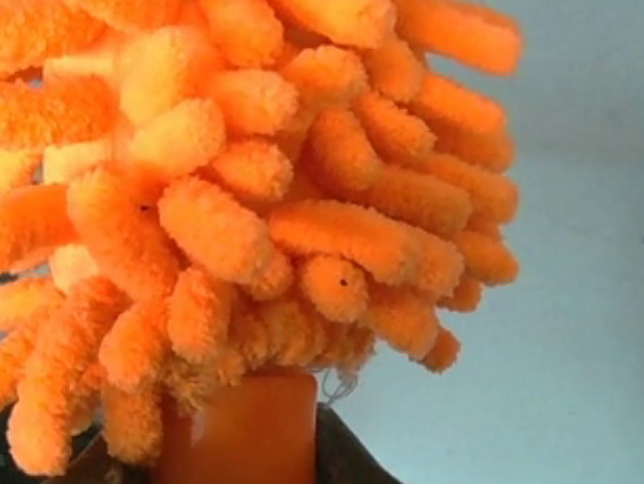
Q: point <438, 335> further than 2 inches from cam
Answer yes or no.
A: Yes
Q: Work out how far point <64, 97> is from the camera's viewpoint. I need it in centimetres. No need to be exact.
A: About 10 centimetres
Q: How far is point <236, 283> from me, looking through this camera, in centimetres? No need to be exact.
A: About 10 centimetres
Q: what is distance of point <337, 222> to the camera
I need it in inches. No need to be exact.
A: About 4 inches
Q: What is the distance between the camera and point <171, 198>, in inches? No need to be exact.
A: About 4 inches
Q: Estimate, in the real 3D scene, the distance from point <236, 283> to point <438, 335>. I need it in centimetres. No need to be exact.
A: About 4 centimetres
